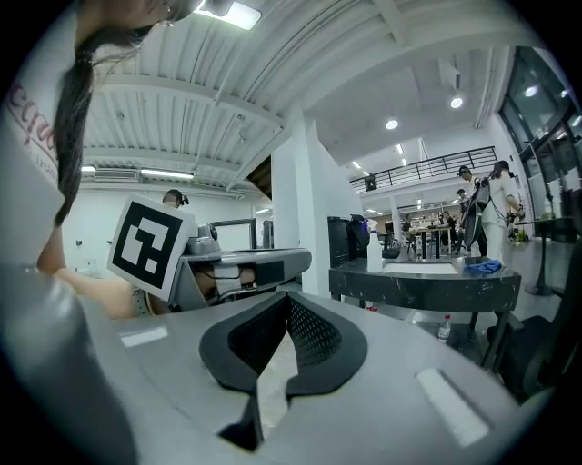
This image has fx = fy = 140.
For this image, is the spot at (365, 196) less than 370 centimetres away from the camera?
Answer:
No
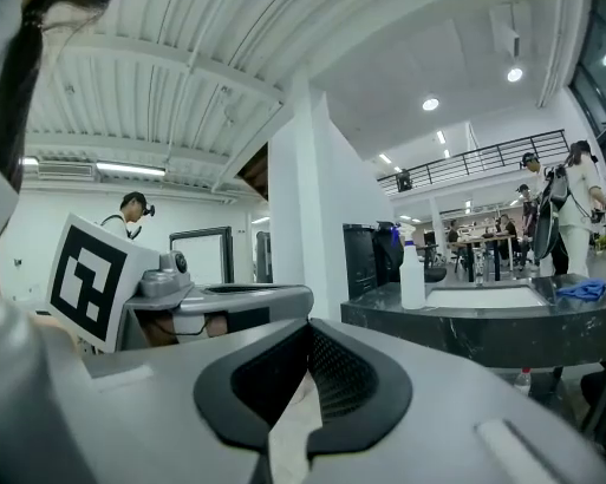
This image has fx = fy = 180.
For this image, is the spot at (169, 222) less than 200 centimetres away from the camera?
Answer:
No
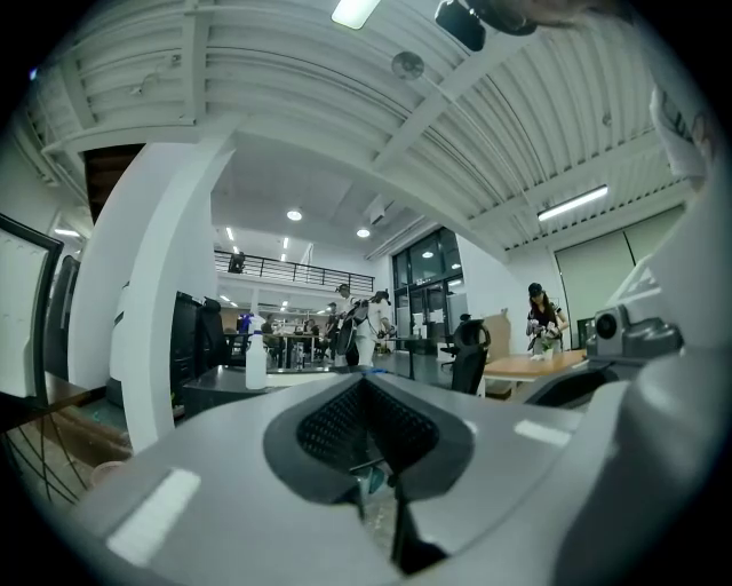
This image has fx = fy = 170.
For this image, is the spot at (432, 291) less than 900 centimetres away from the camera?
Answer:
Yes
